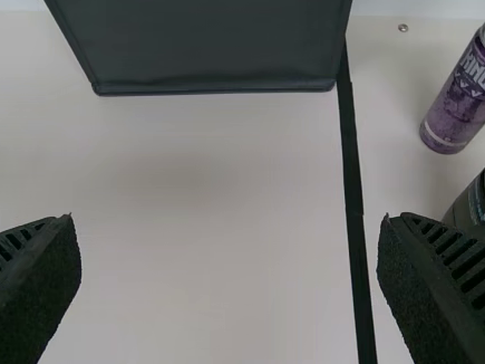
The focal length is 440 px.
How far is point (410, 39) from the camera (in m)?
0.58
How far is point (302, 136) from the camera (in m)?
0.51
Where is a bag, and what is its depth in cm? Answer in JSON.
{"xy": [162, 11], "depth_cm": 41.5}
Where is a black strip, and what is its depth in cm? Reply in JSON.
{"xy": [345, 95], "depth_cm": 53.6}
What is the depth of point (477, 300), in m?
0.08
